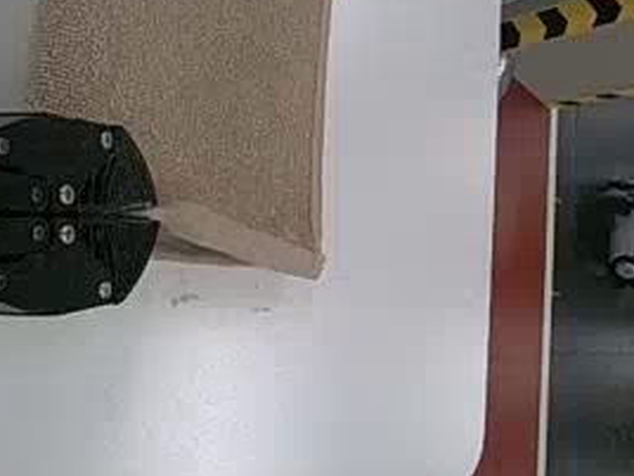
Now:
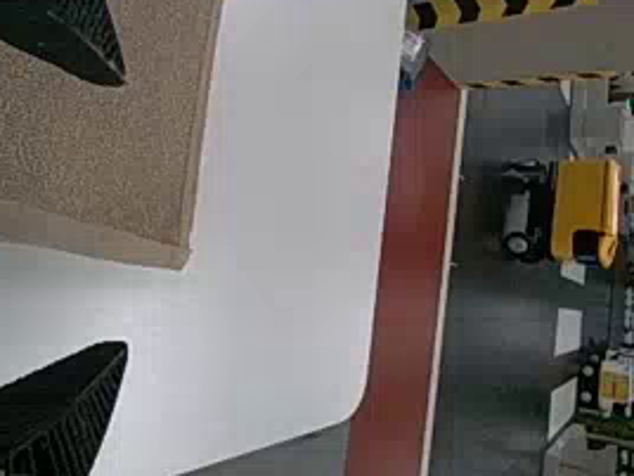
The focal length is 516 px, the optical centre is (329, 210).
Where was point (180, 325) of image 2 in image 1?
[281, 376]
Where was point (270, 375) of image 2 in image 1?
[381, 430]
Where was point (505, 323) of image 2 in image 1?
[619, 357]
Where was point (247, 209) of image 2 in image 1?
[347, 243]
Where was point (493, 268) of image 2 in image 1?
[600, 297]
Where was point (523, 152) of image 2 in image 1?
[625, 169]
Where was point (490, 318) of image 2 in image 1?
[602, 352]
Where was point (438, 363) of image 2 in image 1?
[547, 402]
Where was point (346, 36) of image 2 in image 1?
[441, 50]
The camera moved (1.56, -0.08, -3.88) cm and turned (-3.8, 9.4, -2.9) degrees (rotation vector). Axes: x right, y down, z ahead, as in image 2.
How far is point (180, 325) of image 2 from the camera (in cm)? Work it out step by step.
In image 1: (281, 376)
Lens distortion: small
Without the rotation = (281, 376) rotated by (3.8, -9.4, 2.9) degrees = (188, 339)
Parallax in y = 339 - 325 = 14 px
Pixels from centre = 339 - 210 = 129 px
Depth = (focal length × move down - pixels from centre × move ahead) / parallax = (516 × (-0.08) - 129 × (-3.88)) / 14 = (-41.28 - (-500.52)) / 14 = 459.24 / 14 = 32.8 cm
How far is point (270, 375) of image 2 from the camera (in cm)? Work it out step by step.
In image 1: (381, 430)
Lens distortion: small
Without the rotation = (381, 430) rotated by (3.8, -9.4, 2.9) degrees = (286, 390)
Parallax in x = 286 - 270 = 16 px
Pixels from centre = 286 - 329 = -43 px
Depth = (focal length × move right - pixels from centre × move ahead) / parallax = (516 × 1.56 - (-43) × (-3.88)) / 16 = (804.96 - 166.84) / 16 = 638.12 / 16 = 39.9 cm
